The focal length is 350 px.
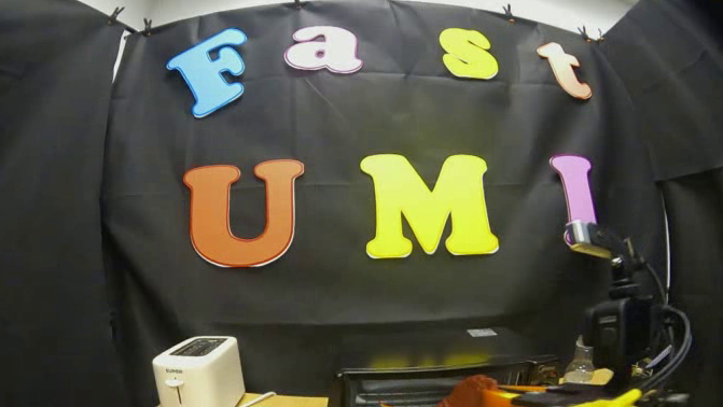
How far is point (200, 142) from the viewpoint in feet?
2.756

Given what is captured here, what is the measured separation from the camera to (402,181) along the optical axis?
2.759 ft

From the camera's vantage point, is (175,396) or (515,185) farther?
(515,185)

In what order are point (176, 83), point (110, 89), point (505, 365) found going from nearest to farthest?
point (505, 365) < point (110, 89) < point (176, 83)

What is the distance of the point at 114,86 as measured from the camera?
0.799m

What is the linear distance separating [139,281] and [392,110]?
83.8 cm

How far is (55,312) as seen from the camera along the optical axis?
51.8 cm

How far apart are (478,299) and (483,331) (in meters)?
0.195

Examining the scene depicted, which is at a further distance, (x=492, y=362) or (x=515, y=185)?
(x=515, y=185)

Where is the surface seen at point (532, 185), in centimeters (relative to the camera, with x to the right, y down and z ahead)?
(47.0, -7.5, 86.5)

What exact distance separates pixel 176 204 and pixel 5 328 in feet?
1.858

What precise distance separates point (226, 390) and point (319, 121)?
74.6cm

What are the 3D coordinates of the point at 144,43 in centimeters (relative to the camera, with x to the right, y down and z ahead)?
(-66.5, -66.4, 88.0)

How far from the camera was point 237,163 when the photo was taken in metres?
0.832

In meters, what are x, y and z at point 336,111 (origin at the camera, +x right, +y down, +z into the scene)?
(-0.056, -0.278, 0.884)

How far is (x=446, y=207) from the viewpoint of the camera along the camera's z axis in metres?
0.832

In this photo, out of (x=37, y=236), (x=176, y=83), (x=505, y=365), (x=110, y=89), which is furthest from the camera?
(x=176, y=83)

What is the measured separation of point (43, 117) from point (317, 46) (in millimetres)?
783

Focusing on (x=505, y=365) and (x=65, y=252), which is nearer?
(x=505, y=365)

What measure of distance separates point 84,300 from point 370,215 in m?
0.743

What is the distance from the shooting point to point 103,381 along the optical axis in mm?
579

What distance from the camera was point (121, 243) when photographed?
2.344ft

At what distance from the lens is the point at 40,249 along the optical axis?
0.518 meters
